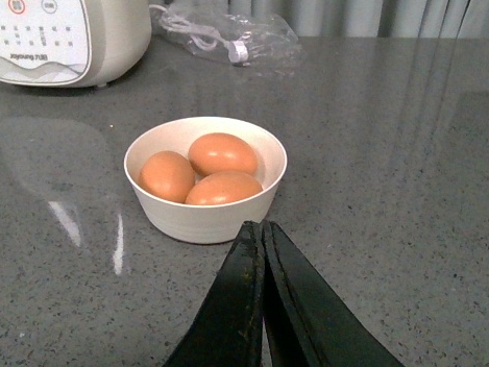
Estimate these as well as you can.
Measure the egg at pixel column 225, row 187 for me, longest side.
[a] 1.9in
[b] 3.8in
[a] 1.9in

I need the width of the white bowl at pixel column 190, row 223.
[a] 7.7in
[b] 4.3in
[b] 4.3in

